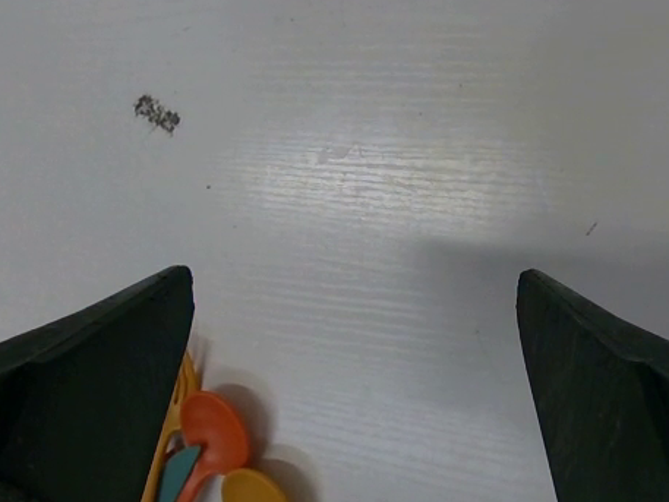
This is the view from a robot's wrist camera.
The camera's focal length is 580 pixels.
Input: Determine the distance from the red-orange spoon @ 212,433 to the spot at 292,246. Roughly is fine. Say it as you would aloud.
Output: ten centimetres
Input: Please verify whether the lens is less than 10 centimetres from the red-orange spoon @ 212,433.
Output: no
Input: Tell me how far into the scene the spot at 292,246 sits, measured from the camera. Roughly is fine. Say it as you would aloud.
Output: twenty-six centimetres
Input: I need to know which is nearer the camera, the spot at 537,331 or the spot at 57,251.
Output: the spot at 537,331
